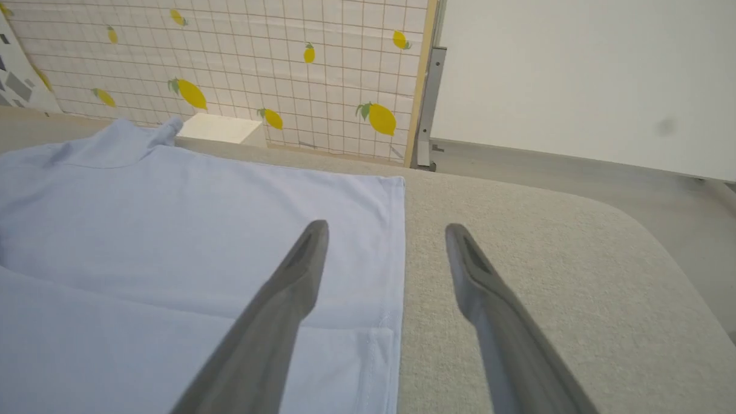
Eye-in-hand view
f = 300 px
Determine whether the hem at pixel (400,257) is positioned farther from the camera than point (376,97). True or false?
false

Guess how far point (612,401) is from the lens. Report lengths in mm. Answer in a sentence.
From the viewpoint of this photo, point (612,401) is 194 millimeters away.

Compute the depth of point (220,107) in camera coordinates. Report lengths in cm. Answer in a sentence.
The camera is separated from point (220,107) by 89 centimeters.

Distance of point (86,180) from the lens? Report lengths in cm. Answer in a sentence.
The distance from the camera to point (86,180) is 34 centimeters.

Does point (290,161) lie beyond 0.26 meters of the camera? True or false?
true

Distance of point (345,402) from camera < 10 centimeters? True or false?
false

